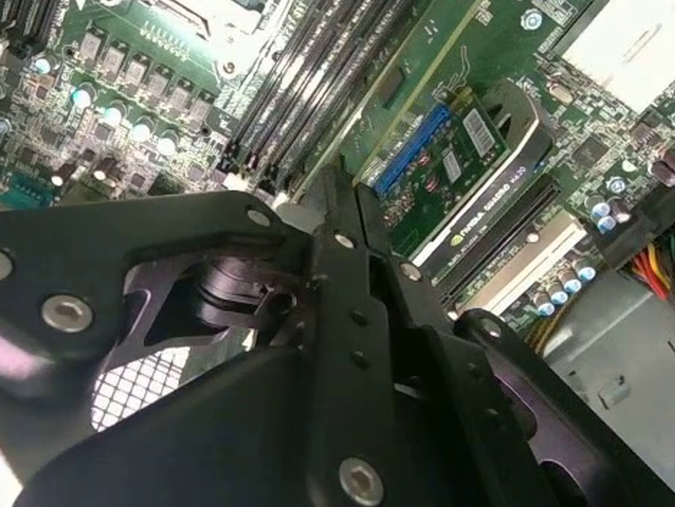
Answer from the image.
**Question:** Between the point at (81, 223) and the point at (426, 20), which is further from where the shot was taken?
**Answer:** the point at (426, 20)

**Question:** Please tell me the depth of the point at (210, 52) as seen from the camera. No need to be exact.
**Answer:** 0.23 meters

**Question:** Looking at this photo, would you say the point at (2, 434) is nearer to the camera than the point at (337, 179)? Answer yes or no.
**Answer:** yes

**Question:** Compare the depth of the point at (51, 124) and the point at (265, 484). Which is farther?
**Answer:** the point at (51, 124)

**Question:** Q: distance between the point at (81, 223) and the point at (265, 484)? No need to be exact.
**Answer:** 0.05 meters

